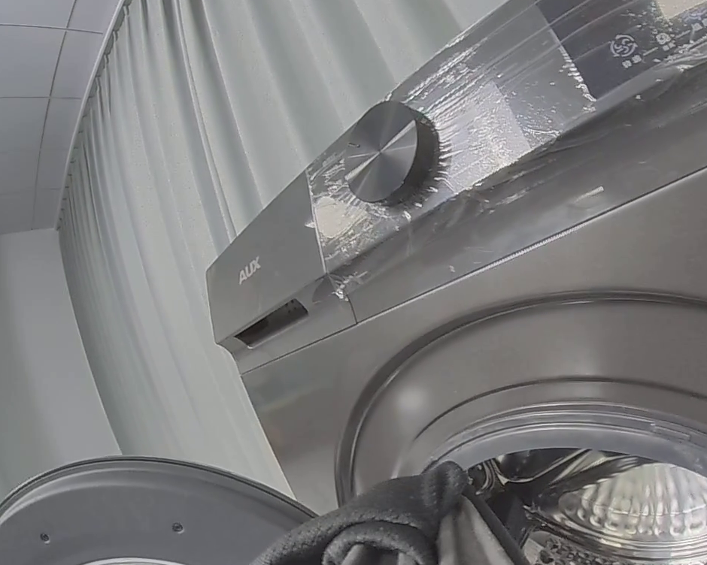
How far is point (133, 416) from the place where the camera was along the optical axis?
107.08 inches

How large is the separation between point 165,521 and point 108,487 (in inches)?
2.19

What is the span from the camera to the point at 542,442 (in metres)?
0.20

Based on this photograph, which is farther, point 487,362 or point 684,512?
point 684,512

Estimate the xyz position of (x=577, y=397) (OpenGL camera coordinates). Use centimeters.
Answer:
(12.1, -6.4, -18.6)

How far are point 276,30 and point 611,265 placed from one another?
120.4 centimetres

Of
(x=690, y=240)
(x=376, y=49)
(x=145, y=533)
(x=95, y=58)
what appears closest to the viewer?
(x=690, y=240)

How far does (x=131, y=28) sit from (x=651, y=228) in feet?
8.72

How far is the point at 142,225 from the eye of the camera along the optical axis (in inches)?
74.47

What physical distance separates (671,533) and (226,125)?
149.4cm

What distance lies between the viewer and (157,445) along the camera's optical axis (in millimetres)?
2402

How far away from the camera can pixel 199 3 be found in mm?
1361

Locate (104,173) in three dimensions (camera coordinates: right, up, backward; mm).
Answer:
(-1680, 718, -2380)

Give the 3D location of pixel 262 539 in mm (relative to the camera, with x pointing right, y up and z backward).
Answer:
(-84, -217, -296)

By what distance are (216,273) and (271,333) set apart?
0.357ft

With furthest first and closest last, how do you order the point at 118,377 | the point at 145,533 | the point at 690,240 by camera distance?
1. the point at 118,377
2. the point at 145,533
3. the point at 690,240

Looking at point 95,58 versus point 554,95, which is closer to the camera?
point 554,95

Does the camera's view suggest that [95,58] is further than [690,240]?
Yes

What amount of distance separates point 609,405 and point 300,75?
42.11 inches

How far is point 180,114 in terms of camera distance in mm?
1456

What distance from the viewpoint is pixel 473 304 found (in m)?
0.21

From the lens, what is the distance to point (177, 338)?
177.2 centimetres

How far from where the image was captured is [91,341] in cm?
338.9
